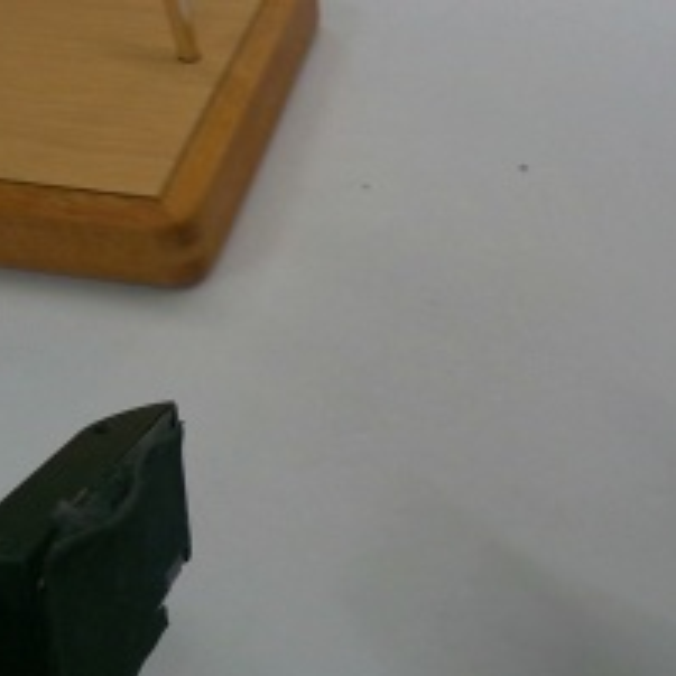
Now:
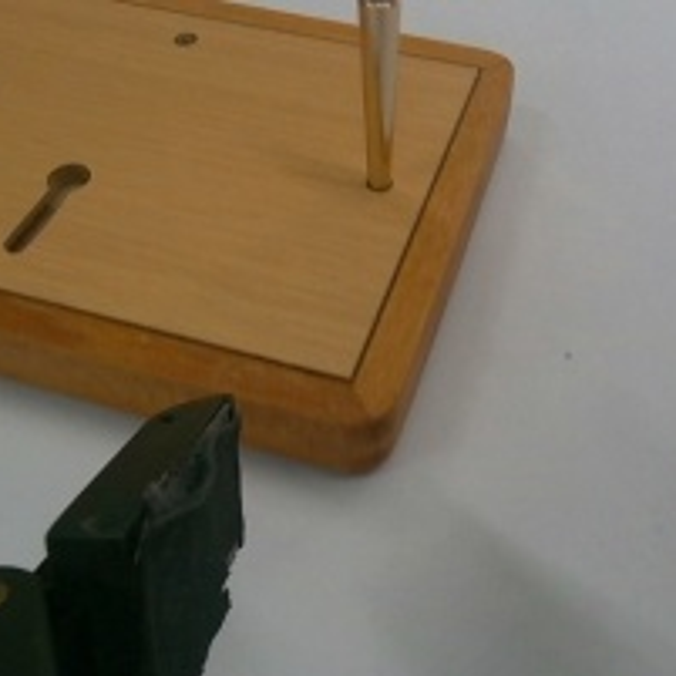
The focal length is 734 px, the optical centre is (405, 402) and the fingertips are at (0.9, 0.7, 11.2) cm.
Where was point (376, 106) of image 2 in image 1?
out of view
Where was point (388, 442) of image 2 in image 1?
[205, 251]
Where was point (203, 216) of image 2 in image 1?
[36, 94]
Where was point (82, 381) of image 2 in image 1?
out of view
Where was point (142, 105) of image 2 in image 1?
out of view
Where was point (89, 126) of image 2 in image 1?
out of view
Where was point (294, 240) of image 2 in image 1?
[114, 104]
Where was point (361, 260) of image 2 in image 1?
[172, 113]
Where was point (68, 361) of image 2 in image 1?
out of view
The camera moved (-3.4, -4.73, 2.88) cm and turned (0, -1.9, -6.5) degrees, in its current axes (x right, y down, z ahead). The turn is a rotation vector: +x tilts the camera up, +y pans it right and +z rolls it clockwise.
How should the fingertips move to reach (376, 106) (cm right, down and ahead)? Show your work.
Match in image 1: out of view, so can't triangulate
Depth ≈ 15.2 cm
Right of the camera = (x − centre x) × depth ÷ focal length = (376 − 405) × 15.2 ÷ 734 = -0.6 cm
Down from the camera = (y − centre y) × depth ÷ focal length = (106 − 402) × 15.2 ÷ 734 = -6.1 cm
From the fingertips = (right, down, depth) − fingertips = (-0.6, -6.1, 15.2) − (0.9, 0.7, 11.2) = (-1.5, -6.8, 4.0) cm
Between the fingers? no
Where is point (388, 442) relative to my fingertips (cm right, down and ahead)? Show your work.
Match in image 1: (205, 251)
Lens distortion: small
With the camera's turn undone = (205, 251) rotated by (0, 1.9, 6.5) degrees = (249, 232)
Shift in y = 232 − 442 = -210 px
Pixels from centre = 232 − 402 = -170 px
Depth = (focal length × move down − pixels from centre × move ahead) ÷ shift = (734 × (-4.73) − (-170) × 2.88) ÷ (-210) = (-3471.82 − (-489.6)) ÷ (-210) = -2982.22 ÷ (-210) = 14.2 cm
Right of the camera = (x − centre x) × depth ÷ focal length = (388 − 405) × 14.2 ÷ 734 = -0.3 cm
Down from the camera = (y − centre y) × depth ÷ focal length = (442 − 402) × 14.2 ÷ 734 = 0.8 cm
From the fingertips = (right, down, depth) − fingertips = (-0.3, 0.8, 14.2) − (0.9, 0.7, 11.2) = (-1.2, 0.1, 3.0) cm
Between the fingers? no
